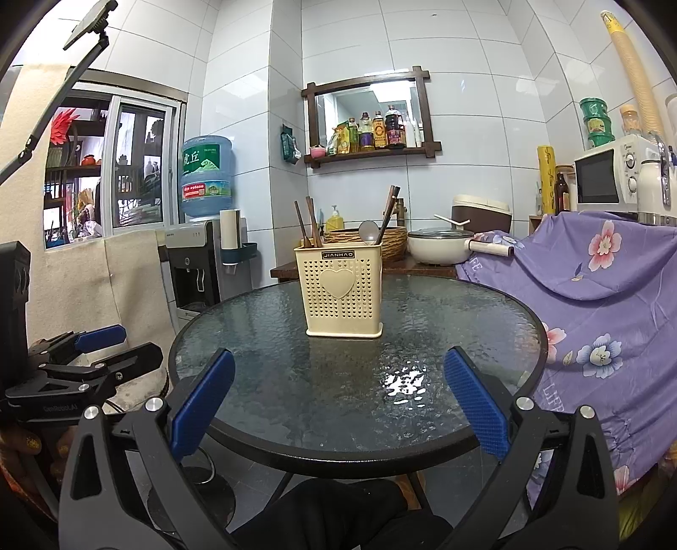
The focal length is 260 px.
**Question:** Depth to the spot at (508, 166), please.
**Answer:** 111.3 cm from the camera.

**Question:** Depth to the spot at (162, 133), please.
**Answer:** 102.7 cm from the camera.

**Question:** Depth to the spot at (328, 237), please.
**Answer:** 112.2 cm from the camera.

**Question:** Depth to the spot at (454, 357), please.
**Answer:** 10.3 cm from the camera.

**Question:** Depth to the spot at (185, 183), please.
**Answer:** 100.9 cm from the camera.

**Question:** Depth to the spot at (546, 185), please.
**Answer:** 92.3 cm from the camera.

